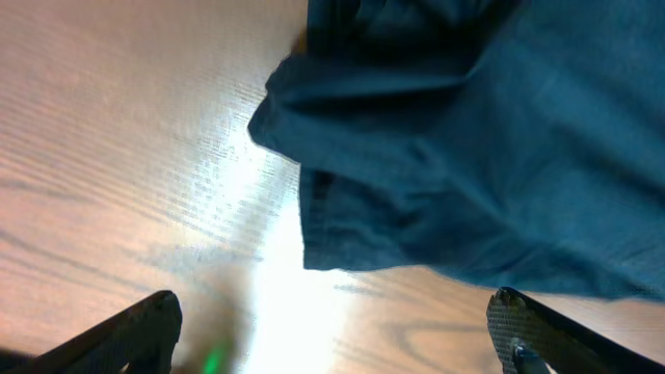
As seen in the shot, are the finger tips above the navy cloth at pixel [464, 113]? no
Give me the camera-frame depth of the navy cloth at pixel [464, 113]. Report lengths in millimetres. 214
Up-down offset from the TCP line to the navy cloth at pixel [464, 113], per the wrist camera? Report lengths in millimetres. 20 up
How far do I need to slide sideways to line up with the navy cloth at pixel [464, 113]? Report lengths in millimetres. 83 to the right
